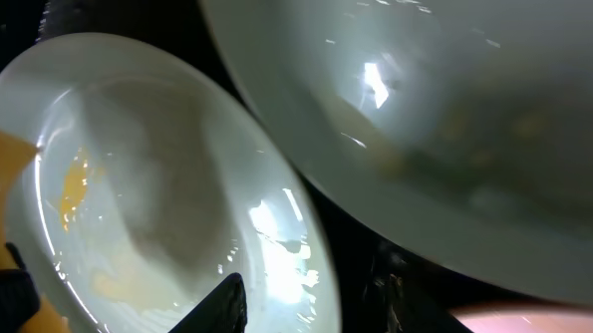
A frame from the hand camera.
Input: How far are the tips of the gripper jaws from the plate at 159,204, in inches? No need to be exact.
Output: 3
